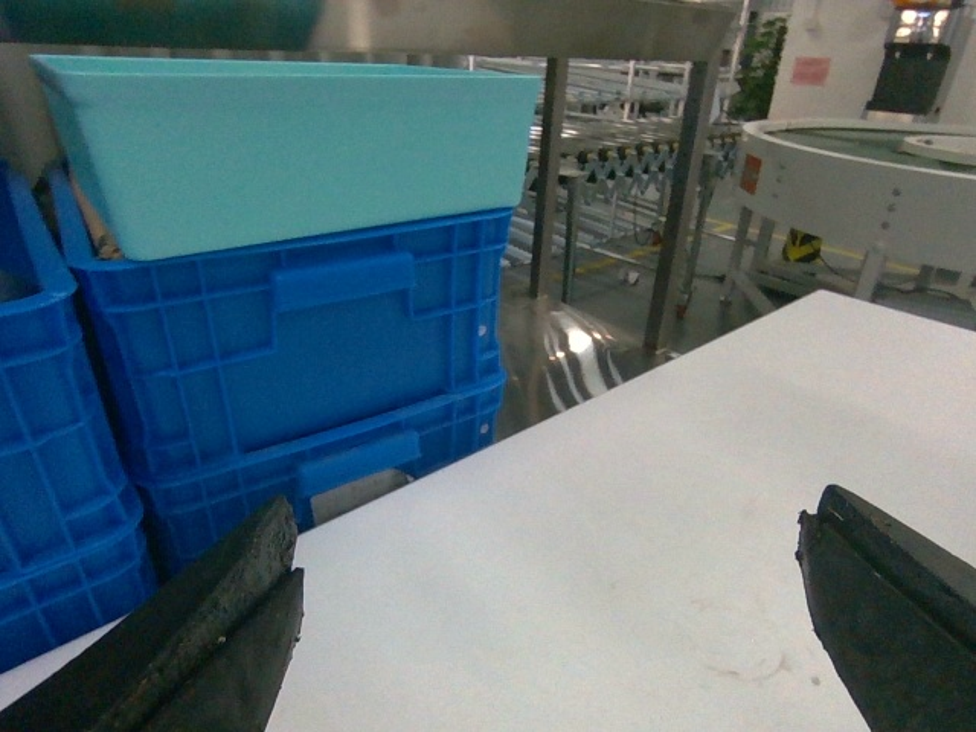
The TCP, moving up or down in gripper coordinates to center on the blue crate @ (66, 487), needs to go 16.4 cm down.
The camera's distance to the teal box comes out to 35.2 cm.
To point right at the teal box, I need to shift 18.0 cm to the left and 0.2 cm up.
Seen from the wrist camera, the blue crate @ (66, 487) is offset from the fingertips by 26.0 cm to the left.
